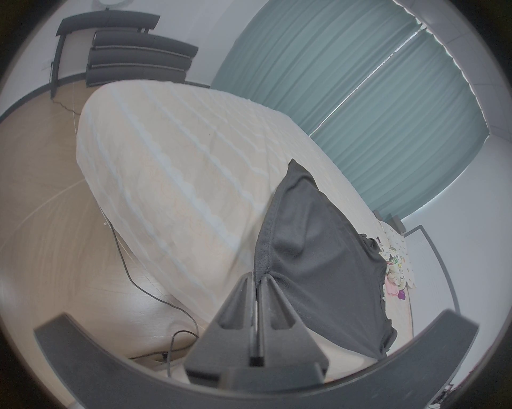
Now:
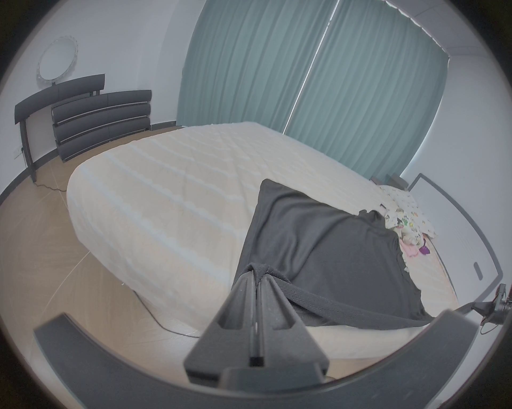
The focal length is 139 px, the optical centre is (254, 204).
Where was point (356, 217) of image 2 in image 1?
[357, 236]
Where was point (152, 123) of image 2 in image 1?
[187, 79]
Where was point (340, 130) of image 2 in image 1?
[363, 155]
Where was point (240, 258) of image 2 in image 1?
[253, 230]
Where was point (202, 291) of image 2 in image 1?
[204, 252]
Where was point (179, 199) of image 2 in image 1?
[205, 149]
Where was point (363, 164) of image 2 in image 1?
[371, 195]
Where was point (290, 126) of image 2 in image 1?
[318, 132]
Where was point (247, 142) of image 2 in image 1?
[278, 129]
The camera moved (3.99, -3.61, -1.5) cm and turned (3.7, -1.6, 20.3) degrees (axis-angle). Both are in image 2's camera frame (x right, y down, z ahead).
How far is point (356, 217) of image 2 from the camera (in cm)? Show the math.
Same point in image 1: (357, 236)
Lens distortion: too large to triangulate
Depth by eye ≈ 41.6 cm
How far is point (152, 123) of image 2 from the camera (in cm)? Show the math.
Same point in image 1: (187, 79)
Lens distortion: too large to triangulate
Depth by eye ≈ 150.1 cm
